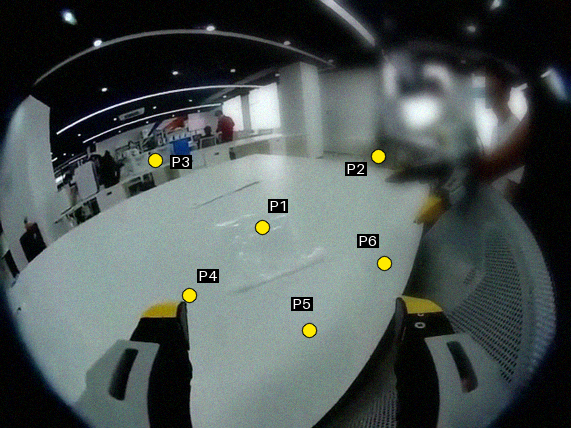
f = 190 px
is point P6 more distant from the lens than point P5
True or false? true
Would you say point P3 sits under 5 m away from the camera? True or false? true
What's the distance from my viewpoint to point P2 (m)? 0.985
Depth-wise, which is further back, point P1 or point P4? point P1
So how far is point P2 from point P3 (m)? 2.502
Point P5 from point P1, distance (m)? 0.259
